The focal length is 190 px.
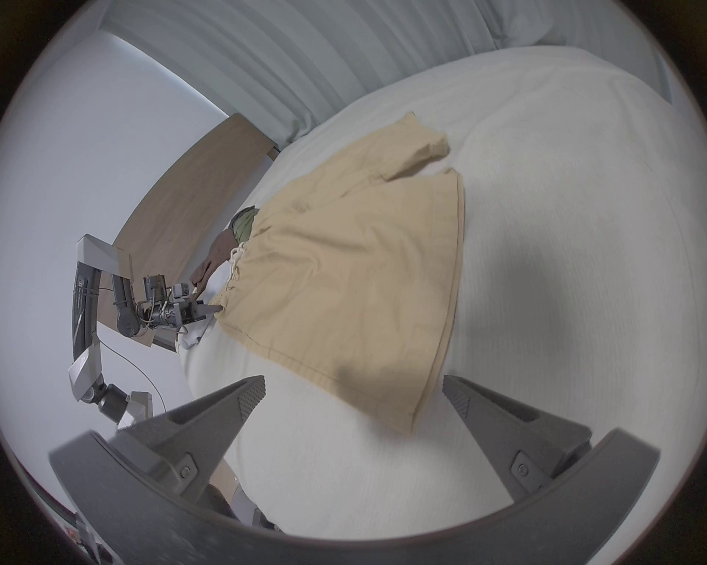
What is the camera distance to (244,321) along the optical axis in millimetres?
280

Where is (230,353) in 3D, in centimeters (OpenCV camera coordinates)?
(-20.2, 11.7, 27.4)

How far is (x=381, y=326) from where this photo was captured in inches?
5.58

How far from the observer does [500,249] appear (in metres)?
0.11

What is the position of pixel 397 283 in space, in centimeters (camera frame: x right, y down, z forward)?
(3.6, 0.0, 15.1)

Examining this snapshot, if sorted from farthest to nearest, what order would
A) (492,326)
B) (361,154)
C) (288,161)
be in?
(288,161) → (361,154) → (492,326)

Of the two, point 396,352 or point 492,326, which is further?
point 396,352

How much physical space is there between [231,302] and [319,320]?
0.897 feet

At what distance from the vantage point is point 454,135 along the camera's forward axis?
0.20 meters

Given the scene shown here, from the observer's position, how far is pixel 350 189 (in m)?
0.23

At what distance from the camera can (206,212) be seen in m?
0.86

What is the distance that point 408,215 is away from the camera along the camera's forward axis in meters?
0.17

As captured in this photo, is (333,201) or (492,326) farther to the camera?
(333,201)

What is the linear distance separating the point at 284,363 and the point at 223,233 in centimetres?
61.7

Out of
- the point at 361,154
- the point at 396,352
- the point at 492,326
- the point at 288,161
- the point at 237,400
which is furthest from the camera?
the point at 288,161

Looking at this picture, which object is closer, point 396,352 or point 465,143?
point 396,352

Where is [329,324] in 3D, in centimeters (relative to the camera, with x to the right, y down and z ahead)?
(-2.2, 3.9, 17.6)

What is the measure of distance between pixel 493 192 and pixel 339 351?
7.43 inches

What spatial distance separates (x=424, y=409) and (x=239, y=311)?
31.1 cm

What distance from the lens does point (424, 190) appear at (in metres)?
0.16

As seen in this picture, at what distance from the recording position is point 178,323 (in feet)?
0.95

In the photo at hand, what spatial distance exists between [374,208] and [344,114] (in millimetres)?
915

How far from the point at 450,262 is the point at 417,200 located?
0.07m
